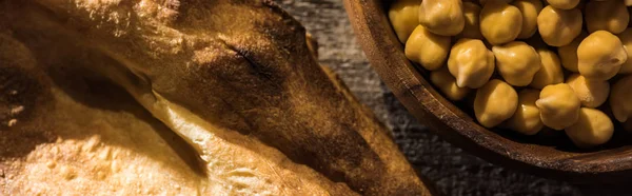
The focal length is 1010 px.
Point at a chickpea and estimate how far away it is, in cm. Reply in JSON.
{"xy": [471, 63], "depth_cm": 22.3}
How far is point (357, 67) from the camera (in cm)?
28.6
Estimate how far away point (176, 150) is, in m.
0.233
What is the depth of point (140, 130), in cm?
23.3
